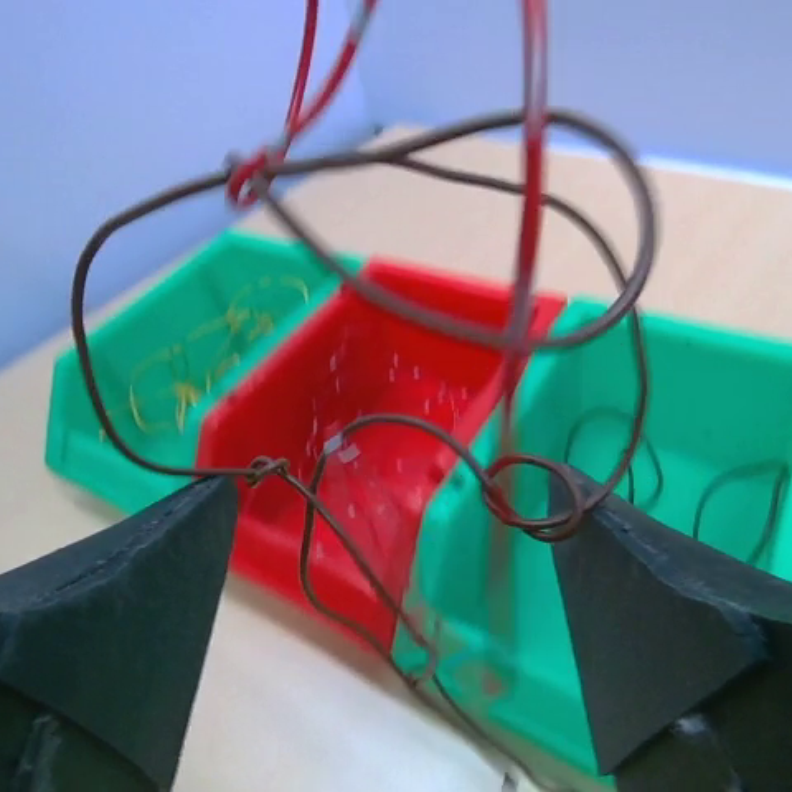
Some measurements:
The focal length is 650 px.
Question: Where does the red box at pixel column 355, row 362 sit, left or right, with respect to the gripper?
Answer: For the red box at pixel column 355, row 362, it's left.

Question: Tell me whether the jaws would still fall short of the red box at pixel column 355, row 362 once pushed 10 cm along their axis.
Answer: yes

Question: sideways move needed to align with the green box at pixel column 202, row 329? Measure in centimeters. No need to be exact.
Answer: Something like 13 cm to the left.

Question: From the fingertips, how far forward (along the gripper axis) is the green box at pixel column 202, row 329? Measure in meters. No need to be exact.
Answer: Roughly 0.23 m.

